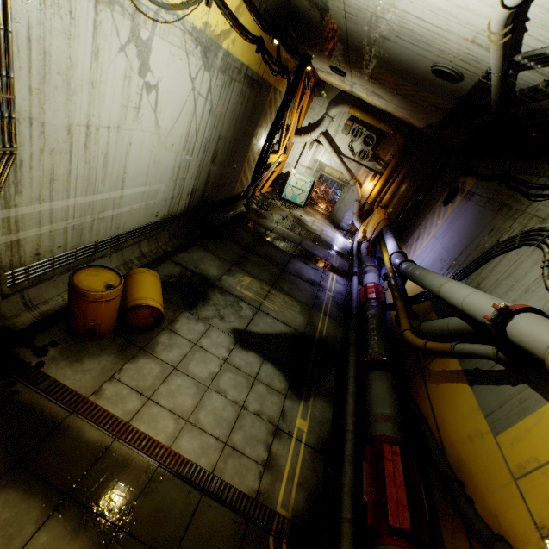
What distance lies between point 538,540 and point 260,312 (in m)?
6.15

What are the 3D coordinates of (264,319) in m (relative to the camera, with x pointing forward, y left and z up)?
(7.67, 0.29, -1.25)

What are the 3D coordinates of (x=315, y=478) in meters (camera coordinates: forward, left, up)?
(4.76, -0.71, -3.52)

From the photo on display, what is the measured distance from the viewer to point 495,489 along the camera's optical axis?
4.06 metres

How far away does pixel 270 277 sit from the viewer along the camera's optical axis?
9.65 m

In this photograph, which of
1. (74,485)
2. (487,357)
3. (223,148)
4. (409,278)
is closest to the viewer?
(74,485)

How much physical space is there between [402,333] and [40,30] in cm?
810

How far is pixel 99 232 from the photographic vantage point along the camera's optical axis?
587cm

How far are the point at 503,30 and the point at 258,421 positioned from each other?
7.32 m

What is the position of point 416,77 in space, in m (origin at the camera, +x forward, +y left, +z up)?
(8.33, -4.30, 5.94)

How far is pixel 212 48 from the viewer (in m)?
6.23

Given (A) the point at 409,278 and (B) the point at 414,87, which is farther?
(B) the point at 414,87

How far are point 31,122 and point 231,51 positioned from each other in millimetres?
5299

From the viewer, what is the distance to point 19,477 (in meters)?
3.33

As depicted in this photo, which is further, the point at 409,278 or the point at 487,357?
the point at 409,278

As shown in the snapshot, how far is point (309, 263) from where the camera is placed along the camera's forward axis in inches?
476

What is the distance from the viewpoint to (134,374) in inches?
194

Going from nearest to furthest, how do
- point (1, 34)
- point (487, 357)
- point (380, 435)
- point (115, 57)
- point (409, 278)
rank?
point (1, 34), point (115, 57), point (487, 357), point (380, 435), point (409, 278)

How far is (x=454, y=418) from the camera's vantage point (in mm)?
5396

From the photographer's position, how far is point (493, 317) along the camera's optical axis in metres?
3.85

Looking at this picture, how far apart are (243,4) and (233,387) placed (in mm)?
8629

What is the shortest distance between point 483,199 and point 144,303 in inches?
396

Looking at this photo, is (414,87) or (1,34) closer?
(1,34)
